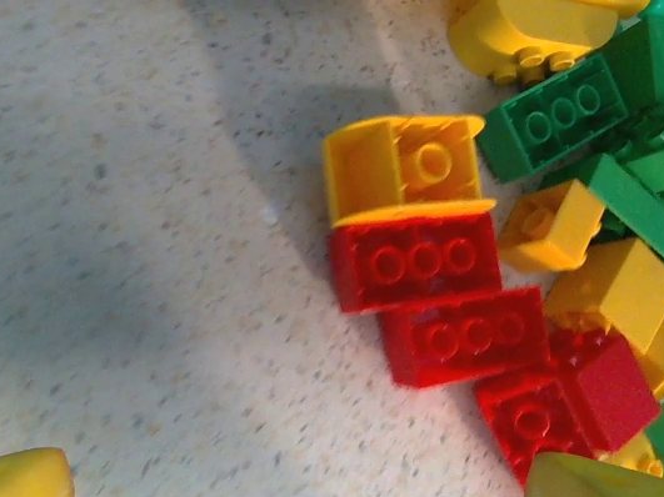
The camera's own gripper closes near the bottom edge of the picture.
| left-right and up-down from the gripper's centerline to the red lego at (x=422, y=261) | Right by 4.7 centimetres; up by 0.1 centimetres. |
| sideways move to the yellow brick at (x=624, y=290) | Right by 13.5 centimetres. |
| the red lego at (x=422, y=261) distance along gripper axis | 10.6 centimetres. |
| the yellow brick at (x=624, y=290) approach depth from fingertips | 11.5 centimetres. |
